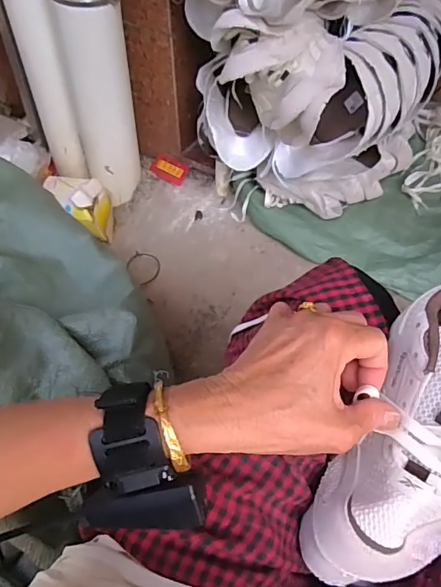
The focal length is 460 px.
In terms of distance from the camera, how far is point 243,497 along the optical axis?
31.8 centimetres

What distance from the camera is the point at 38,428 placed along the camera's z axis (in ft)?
0.81

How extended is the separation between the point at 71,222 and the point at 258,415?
1.842ft

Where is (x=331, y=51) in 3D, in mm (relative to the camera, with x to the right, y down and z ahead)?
(168, -359, 709)

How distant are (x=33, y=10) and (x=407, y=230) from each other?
0.77 metres

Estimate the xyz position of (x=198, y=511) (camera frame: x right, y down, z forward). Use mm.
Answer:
(-13, 130, 267)

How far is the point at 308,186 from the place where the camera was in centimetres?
87.7

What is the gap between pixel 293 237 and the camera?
0.89 m

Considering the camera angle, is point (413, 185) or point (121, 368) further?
point (413, 185)

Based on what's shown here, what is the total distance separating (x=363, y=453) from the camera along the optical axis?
12.76 inches

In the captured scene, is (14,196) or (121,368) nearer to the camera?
(121,368)

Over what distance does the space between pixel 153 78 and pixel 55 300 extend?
0.53 meters

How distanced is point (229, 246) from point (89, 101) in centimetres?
36.5

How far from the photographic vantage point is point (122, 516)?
0.28m

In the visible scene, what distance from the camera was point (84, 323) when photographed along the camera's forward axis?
582 millimetres

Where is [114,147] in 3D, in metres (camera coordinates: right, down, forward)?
(-0.209, -0.288, 0.970)

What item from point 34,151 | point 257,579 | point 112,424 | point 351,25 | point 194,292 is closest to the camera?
point 112,424

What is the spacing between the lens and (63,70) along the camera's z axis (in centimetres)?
89.6

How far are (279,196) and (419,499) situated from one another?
27.78 inches

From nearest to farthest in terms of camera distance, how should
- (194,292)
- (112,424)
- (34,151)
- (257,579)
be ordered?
(112,424) → (257,579) → (194,292) → (34,151)

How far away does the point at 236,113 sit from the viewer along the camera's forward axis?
0.86 metres

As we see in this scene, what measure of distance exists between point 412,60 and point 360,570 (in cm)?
69.9

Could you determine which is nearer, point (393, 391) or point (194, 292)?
point (393, 391)
